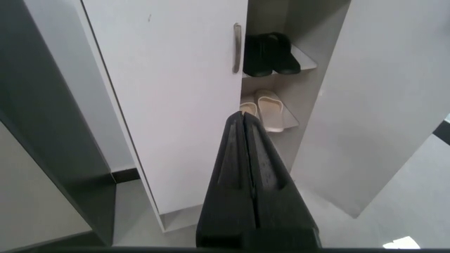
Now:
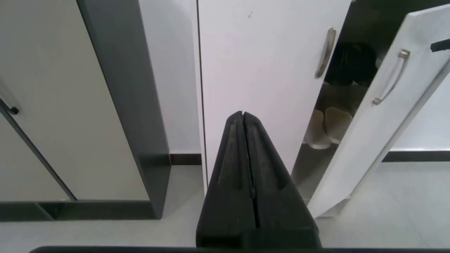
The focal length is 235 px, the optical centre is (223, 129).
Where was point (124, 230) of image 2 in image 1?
out of view
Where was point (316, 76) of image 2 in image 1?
[234, 72]
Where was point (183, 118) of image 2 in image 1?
[117, 132]
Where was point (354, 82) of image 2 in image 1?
[273, 72]
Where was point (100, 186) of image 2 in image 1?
[25, 229]
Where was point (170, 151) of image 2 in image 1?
[111, 169]
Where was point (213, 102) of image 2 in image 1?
[133, 114]
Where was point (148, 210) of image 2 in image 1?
[94, 239]
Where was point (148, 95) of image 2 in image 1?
[67, 115]
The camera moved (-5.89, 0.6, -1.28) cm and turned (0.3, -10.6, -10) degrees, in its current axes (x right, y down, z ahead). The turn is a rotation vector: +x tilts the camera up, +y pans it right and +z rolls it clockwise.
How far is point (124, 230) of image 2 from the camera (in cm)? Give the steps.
Same point in image 1: out of view, so can't triangulate
Depth ~ 85.9 cm
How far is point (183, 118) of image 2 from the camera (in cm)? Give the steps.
Same point in image 1: (117, 132)
Lens distortion: small
With the camera's turn undone = (117, 132) rotated by (-0.3, 10.6, 10) degrees = (167, 119)
Disparity in x = 167 - 183 = -16 px
Pixels from centre = 167 - 223 = -56 px
Depth = (focal length * move right - pixels from centre * move ahead) / disparity = (235 * (-5.89) - (-56) * (-1.28)) / (-16) = (-1384.15 - 71.68) / (-16) = -1455.83 / (-16) = 91.0 cm
